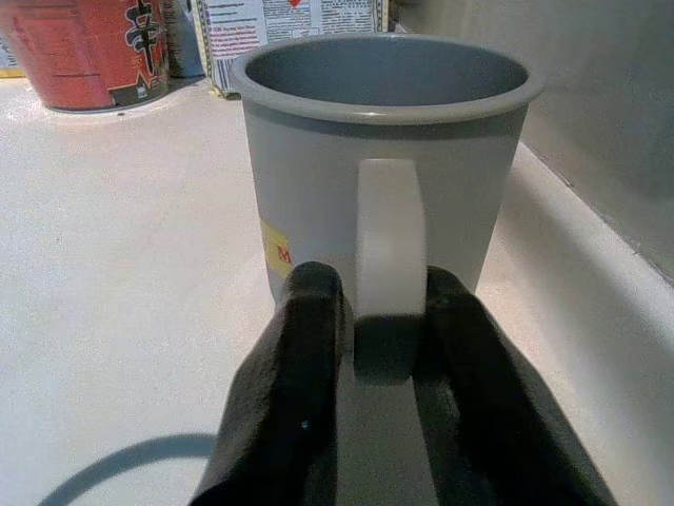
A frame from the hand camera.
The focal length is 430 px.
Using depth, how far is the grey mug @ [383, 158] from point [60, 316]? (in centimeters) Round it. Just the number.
13
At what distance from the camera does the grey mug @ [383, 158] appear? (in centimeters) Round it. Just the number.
9
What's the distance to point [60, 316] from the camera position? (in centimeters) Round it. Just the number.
15
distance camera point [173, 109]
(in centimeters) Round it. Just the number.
32
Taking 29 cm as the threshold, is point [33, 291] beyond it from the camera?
no
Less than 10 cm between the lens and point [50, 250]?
no
